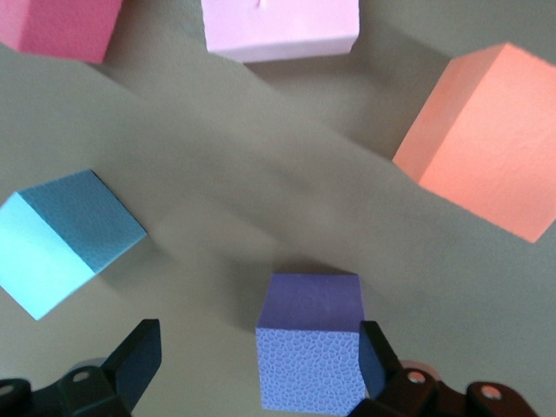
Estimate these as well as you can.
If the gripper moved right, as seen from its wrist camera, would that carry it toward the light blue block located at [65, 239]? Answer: no
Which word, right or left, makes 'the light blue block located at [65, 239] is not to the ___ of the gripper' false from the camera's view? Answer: left
